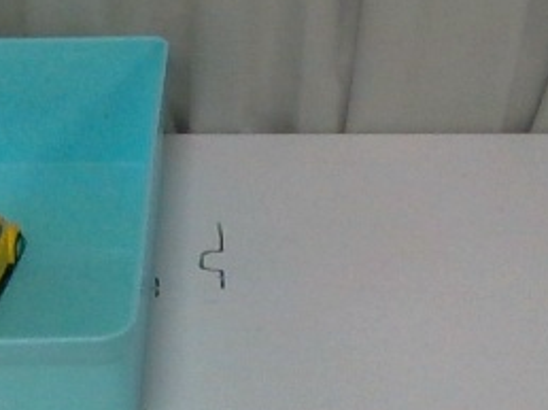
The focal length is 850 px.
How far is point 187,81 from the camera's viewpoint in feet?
2.01

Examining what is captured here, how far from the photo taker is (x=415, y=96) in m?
0.63

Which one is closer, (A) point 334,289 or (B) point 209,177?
(A) point 334,289

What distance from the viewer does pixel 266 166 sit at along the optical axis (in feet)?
2.20

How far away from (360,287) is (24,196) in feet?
0.82

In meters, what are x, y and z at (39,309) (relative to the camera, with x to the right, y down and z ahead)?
(-0.140, 0.062, 0.501)

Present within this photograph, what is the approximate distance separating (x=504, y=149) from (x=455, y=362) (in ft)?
0.89

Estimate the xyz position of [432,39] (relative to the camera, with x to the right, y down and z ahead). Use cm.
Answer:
(11.3, -11.9, 60.9)

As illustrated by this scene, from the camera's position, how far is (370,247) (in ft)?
1.94

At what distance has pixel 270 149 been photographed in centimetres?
68.4

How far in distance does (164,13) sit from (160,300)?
0.20 m

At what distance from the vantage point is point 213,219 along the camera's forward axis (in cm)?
61.2

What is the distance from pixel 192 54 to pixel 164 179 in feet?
0.34

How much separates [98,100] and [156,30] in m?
0.07

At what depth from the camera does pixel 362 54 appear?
0.60 metres

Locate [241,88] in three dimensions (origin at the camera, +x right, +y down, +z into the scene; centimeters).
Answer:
(-2.4, -8.5, 61.1)

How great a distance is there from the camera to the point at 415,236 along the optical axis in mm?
610

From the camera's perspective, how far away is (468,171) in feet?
2.26

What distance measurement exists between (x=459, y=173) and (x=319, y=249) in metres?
0.16

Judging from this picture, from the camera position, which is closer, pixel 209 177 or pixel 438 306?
pixel 438 306
